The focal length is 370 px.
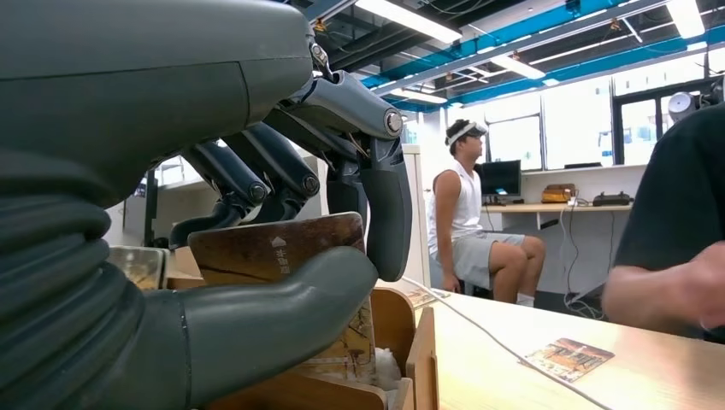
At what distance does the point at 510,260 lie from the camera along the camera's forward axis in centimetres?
188.8
